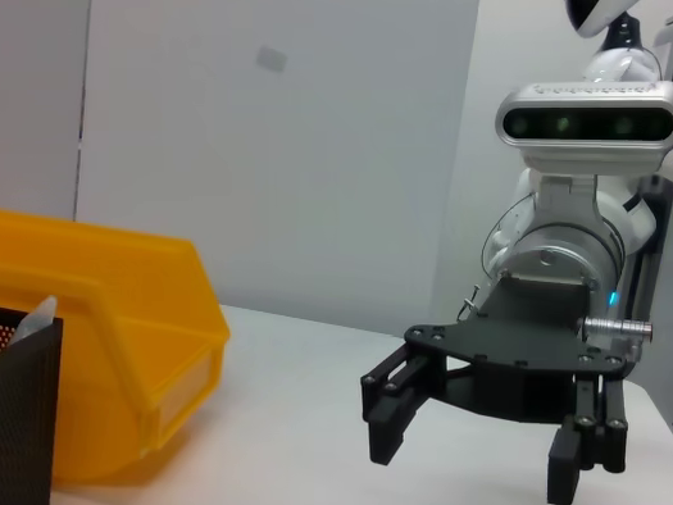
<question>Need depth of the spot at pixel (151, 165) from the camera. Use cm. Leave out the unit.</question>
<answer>84.5</answer>
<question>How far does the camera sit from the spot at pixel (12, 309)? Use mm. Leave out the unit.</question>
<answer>372</answer>
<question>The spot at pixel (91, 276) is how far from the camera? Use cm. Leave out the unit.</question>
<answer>54.0</answer>
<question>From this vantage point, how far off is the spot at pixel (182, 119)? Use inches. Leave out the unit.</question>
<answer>32.8</answer>
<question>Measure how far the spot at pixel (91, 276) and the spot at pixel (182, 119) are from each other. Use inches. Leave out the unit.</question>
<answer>13.2</answer>
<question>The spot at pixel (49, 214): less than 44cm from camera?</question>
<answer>no</answer>
